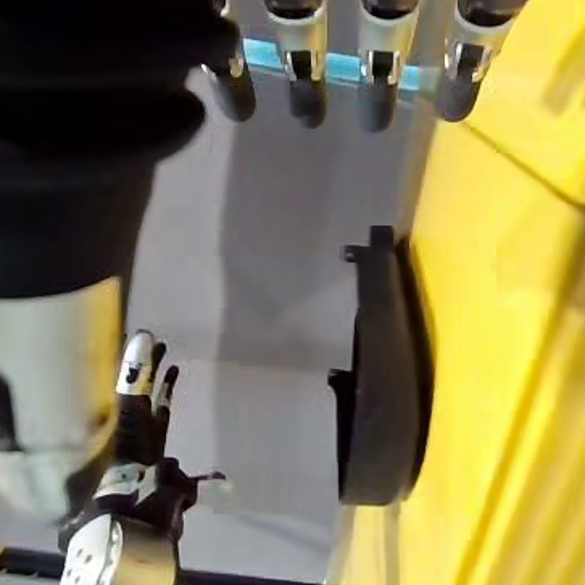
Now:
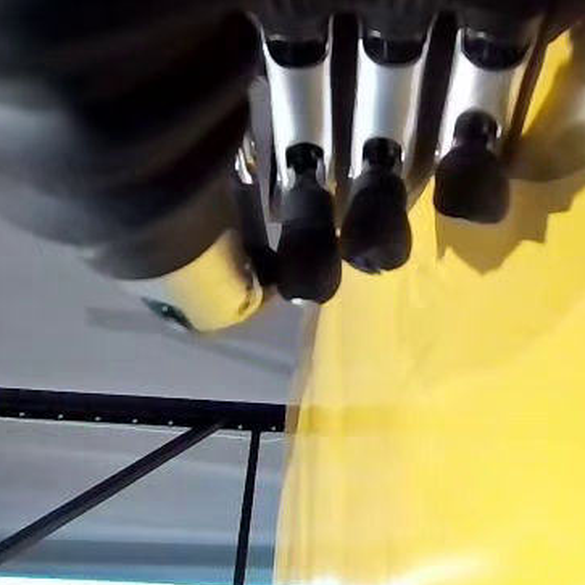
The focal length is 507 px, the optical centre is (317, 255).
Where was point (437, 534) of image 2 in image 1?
out of view
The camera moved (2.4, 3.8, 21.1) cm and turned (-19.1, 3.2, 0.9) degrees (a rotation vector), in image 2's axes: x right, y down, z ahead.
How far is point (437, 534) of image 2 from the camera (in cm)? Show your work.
In image 1: out of view, so can't triangulate
Depth by eye ≈ 15.1 cm
